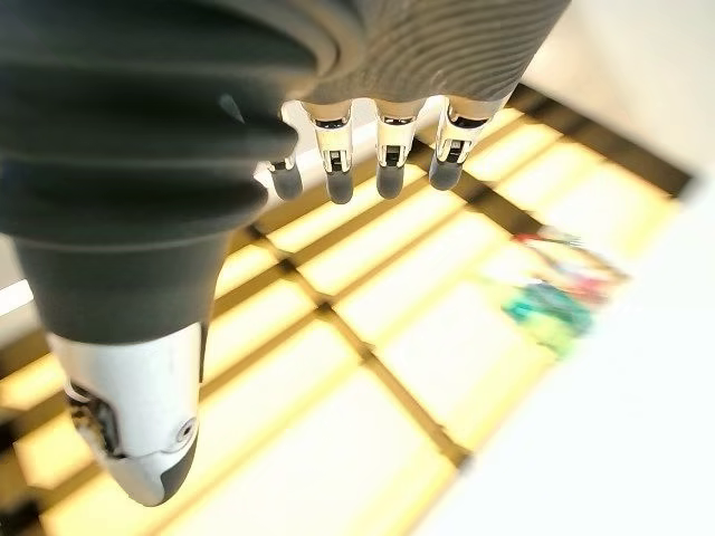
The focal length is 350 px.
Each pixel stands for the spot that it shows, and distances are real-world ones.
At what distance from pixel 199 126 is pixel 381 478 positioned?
2.550 feet

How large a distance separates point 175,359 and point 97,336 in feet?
0.045

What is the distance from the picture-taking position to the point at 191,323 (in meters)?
0.068

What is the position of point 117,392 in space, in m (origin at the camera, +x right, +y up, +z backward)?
(-0.042, -0.020, -0.067)

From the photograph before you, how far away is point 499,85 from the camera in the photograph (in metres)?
0.098

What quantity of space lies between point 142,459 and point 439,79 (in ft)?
0.375

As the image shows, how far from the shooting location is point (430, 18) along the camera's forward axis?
0.246 feet

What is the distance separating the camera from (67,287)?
0.186 ft

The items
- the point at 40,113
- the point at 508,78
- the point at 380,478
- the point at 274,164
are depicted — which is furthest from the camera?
the point at 380,478

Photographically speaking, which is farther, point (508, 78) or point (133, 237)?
point (508, 78)

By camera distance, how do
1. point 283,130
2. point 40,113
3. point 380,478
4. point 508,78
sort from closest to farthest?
1. point 40,113
2. point 283,130
3. point 508,78
4. point 380,478

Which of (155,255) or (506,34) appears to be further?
(506,34)

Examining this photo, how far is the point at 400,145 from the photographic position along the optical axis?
170 mm

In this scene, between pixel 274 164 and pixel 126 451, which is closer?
pixel 126 451

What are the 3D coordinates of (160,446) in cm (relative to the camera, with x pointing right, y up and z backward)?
(-3.8, -3.4, -7.5)

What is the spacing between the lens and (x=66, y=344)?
6.3cm

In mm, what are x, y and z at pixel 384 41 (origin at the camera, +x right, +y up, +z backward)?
(10, 54, -78)

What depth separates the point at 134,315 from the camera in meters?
0.060

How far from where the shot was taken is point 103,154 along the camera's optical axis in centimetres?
4.9

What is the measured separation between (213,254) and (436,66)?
72mm

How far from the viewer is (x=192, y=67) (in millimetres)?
48

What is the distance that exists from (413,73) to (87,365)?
0.097 meters
